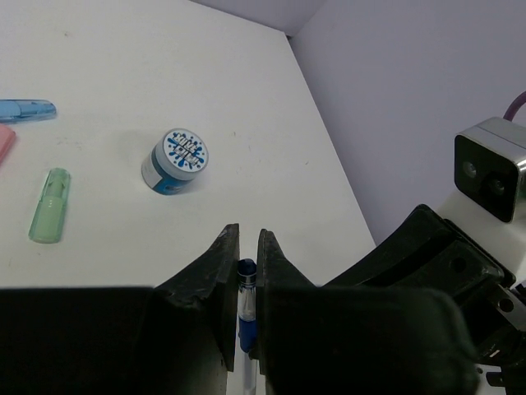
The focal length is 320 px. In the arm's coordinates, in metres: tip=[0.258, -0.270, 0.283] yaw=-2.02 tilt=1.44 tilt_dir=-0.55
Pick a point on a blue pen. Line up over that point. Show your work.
Blue pen: at (15, 111)
Going straight down, the gripper lands at: (91, 315)
Gap right in the picture ≈ -0.133 m
Gap up in the picture ≈ 0.192 m
Picture right, in the arm's axes = (cos(yaw), sin(yaw)) = (cos(-2.02), sin(-2.02)) = (-0.434, -0.901)
Picture up, in the arm's axes = (-sin(yaw), cos(yaw)) = (0.901, -0.434)
Move = gap right * picture right + gap up * picture up = -0.133 * (-0.434, -0.901) + 0.192 * (0.901, -0.434) = (0.231, 0.037) m
Target = tip + move = (0.258, -0.270) + (0.231, 0.037) = (0.489, -0.233) m
Distance to move = sqrt(0.231^2 + 0.037^2) = 0.234 m
Already lined up (within 0.02 m)? 0.234 >= 0.02, so no
